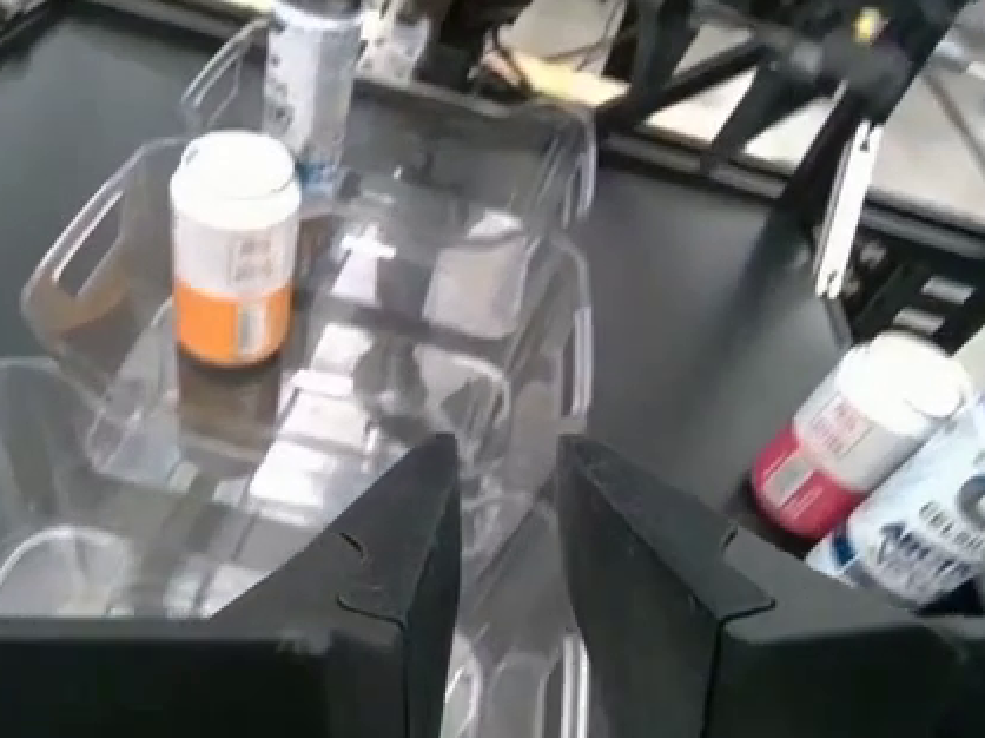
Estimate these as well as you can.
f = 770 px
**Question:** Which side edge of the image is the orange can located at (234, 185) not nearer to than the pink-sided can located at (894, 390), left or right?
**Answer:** right

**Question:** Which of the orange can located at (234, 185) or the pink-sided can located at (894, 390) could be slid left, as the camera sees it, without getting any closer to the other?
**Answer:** the orange can

